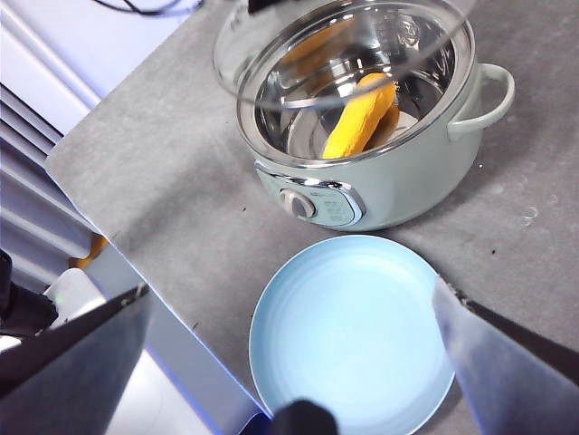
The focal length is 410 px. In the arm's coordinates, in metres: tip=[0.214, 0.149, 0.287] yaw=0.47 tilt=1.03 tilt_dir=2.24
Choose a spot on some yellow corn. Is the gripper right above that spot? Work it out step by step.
Yellow corn: at (361, 117)
Where the gripper would land: (394, 431)
Error right in the picture ≈ 0.016 m (measured in the arm's xy plane; from this camera angle, the point appears left of the landing spot)
Error up in the picture ≈ 0.278 m
Picture right, in the arm's axes = (cos(yaw), sin(yaw)) = (cos(0.47), sin(0.47)) = (0.892, 0.453)
Picture up, in the arm's axes = (-sin(yaw), cos(yaw)) = (-0.453, 0.892)
Move = error right × picture right + error up × picture up = 0.016 × (0.892, 0.453) + 0.278 × (-0.453, 0.892) = (-0.112, 0.255) m
Goal = tip + move = (0.214, 0.149) + (-0.112, 0.255) = (0.102, 0.404) m
Distance to move = √((-0.112)² + 0.255²) = 0.279 m
Lined up (within 0.02 m)? 0.279 ≥ 0.02, so no
